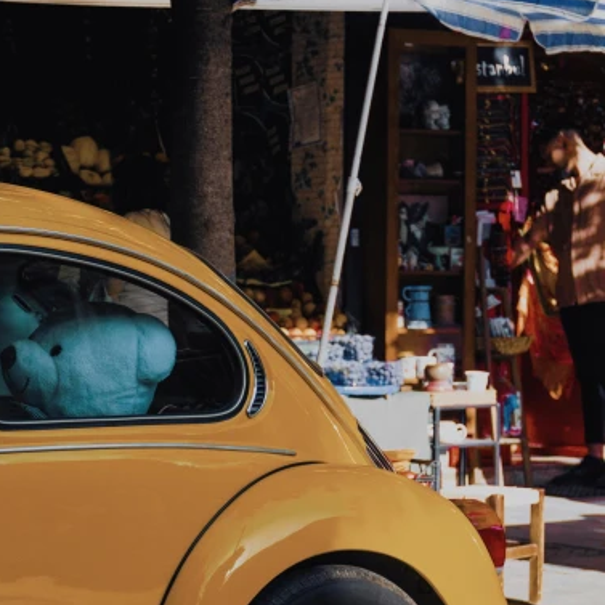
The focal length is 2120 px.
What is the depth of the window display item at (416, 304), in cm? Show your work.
Endpoints: (416, 284), (416, 328)
True span ≈ 28.5 cm
Apparent span = 328 − 284 = 44 px
Distance from the camera = focal length × true span ÷ apparent span = 2120 × 28.5 ÷ 44 = 1373.2 cm
